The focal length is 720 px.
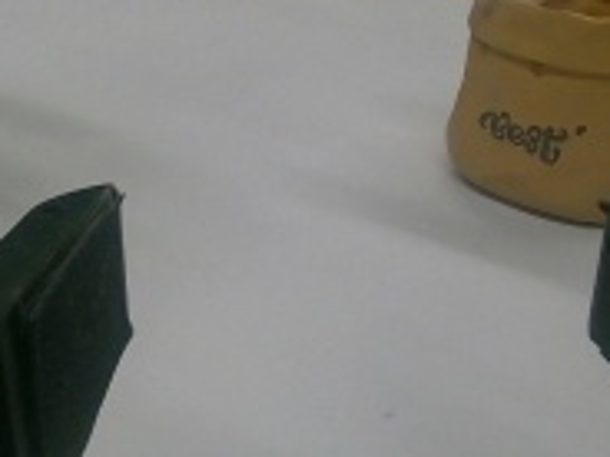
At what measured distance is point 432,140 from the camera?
12.53 inches

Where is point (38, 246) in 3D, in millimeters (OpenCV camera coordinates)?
(-30, 2, 80)

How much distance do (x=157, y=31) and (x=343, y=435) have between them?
335 millimetres

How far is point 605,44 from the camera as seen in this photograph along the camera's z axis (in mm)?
217

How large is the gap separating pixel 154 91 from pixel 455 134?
178 millimetres

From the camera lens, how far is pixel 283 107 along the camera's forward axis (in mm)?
355

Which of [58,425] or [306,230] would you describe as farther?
[306,230]

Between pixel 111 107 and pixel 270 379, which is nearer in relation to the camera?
pixel 270 379

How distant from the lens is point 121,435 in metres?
0.20

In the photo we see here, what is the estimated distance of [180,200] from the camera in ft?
0.96

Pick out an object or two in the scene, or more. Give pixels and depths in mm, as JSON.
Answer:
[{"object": "pot", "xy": [571, 97], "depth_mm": 230}]

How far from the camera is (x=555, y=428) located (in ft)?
0.62

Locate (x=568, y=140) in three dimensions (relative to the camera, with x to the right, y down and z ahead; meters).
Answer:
(0.087, -0.029, 0.237)

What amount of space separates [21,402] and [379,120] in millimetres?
283

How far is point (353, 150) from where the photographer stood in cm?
31.5

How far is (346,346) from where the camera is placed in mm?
219

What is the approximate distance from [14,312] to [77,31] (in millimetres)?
435

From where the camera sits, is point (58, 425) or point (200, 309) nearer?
point (58, 425)
